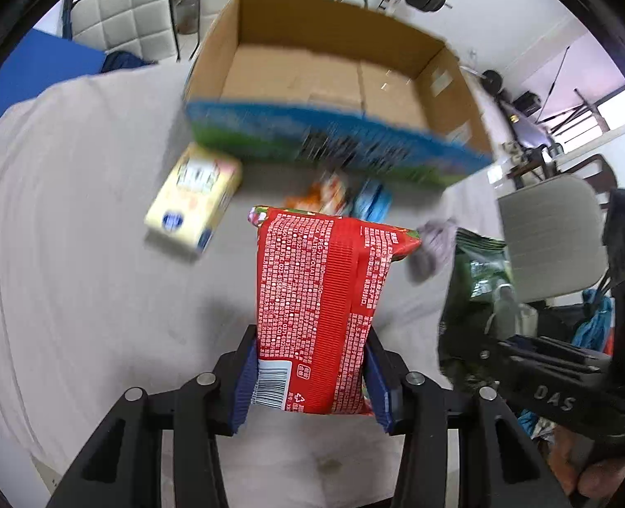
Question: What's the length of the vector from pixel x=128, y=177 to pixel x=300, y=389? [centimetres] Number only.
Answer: 29.5

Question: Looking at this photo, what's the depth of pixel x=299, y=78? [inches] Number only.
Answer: 11.8

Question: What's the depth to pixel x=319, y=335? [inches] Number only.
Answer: 3.5

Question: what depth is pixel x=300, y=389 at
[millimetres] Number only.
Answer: 90

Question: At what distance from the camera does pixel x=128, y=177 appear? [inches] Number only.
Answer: 9.1

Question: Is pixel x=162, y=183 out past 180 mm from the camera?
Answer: Yes.

